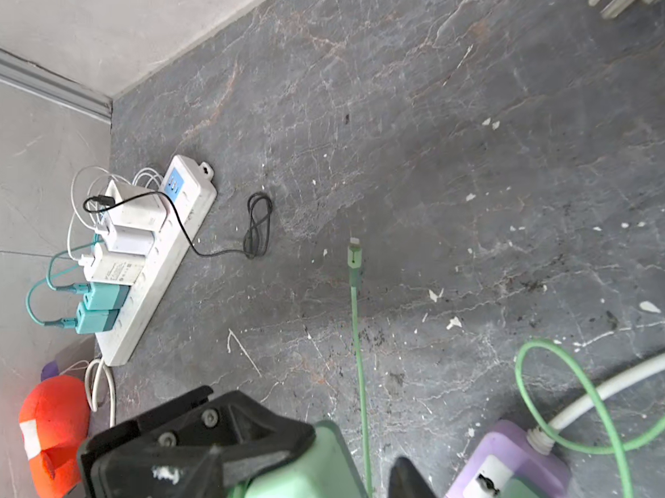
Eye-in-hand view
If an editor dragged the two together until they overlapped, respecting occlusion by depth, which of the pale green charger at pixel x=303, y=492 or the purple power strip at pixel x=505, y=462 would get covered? The purple power strip.
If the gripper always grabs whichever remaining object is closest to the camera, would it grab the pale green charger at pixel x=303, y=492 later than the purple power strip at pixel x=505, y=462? No.
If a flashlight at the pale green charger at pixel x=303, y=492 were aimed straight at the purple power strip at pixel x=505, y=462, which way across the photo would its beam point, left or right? Right.
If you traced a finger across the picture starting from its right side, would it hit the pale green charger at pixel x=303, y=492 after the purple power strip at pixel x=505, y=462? Yes.
